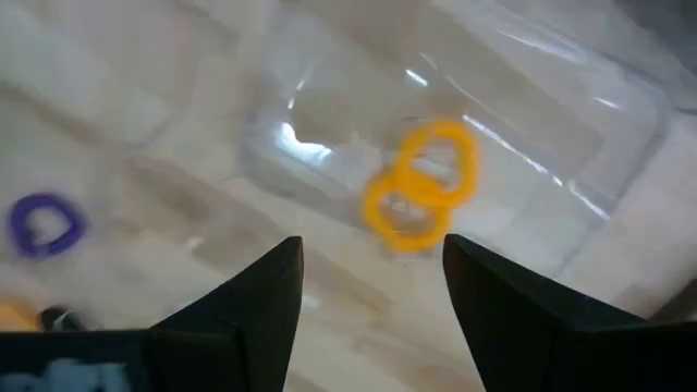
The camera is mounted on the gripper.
### Let me know the depth of point [147, 317]. No need to be exact. Reply in plain English.
I'd say 0.27 metres.

### Quick one: depth of point [572, 54]? No need to be exact. Reply in plain English.
Somewhere near 0.19 metres.

### what is distance of point [427, 167] to the camera
No need to be exact. Reply in plain English.
The depth is 0.22 metres.

### depth of point [634, 147]
No need to be exact. Reply in plain English.
I'd say 0.21 metres.

